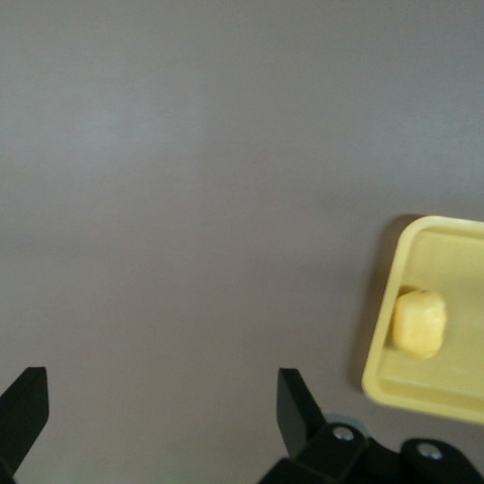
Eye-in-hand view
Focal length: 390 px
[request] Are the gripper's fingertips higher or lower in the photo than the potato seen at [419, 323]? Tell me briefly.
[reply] The gripper's fingertips are lower in the photo.
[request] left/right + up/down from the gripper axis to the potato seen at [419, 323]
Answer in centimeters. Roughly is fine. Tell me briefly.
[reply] Move 29 centimeters right and 6 centimeters down.
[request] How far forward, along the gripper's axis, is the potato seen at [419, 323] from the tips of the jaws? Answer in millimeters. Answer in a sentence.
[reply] The axial distance from the jaws to the potato seen at [419, 323] is 304 millimeters.
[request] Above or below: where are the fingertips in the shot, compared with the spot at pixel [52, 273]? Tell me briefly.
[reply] In the shot, the fingertips are below the spot at pixel [52, 273].
